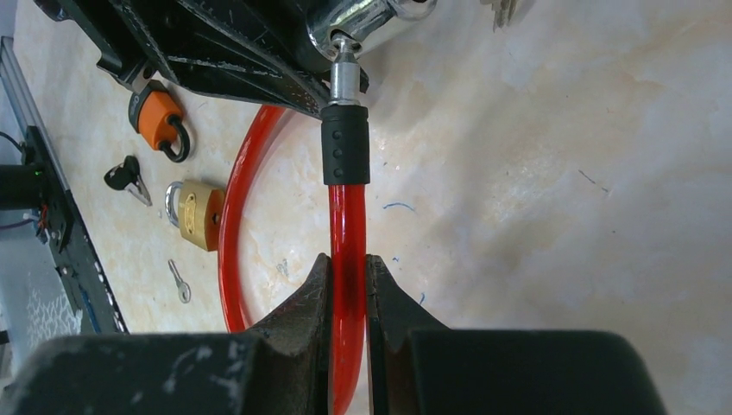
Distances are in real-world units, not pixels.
The Euclidean distance from the point at x=89, y=34 to the point at x=646, y=201 measures 21.5 centimetres.
The point at x=43, y=95 is at a depth of 53.1 centimetres.
Out of the point at x=89, y=34 and the point at x=435, y=326, closest to the camera is the point at x=435, y=326.
Measured from the camera, the point at x=221, y=47 is 15.3 centimetres away.
